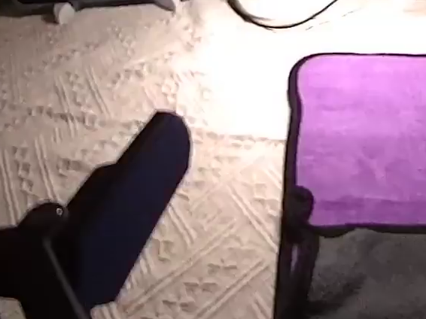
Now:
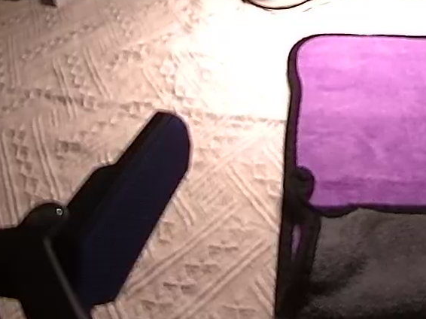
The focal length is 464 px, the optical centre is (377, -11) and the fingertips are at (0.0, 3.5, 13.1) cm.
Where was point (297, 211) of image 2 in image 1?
[296, 230]
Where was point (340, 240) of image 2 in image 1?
[338, 260]
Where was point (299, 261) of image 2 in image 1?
[297, 280]
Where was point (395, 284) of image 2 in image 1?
[392, 304]
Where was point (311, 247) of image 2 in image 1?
[309, 267]
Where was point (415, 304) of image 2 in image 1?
out of view
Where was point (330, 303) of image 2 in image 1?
out of view
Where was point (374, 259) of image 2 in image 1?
[371, 279]
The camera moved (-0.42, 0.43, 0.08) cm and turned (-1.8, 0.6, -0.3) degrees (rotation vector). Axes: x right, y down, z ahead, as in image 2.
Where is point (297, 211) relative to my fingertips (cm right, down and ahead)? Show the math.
Match in image 1: (296, 230)
Lens distortion: too large to triangulate
Depth: about 25.0 cm
Right of the camera: about -4.8 cm
Down from the camera: about 13.1 cm
From the fingertips = (right, down, depth) - fingertips = (-4.8, 13.1, 25.0) - (0.0, 3.5, 13.1) = (-4.8, 9.6, 11.9) cm
Between the fingers? no
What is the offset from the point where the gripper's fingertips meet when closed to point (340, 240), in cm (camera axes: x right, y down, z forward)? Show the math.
Match in image 1: (338, 260)
Lens distortion: too large to triangulate
Depth: about 22.1 cm
Right of the camera: about -2.0 cm
Down from the camera: about 13.4 cm
From the fingertips = (right, down, depth) - fingertips = (-2.0, 13.4, 22.1) - (0.0, 3.5, 13.1) = (-2.0, 9.9, 9.0) cm
Between the fingers? no
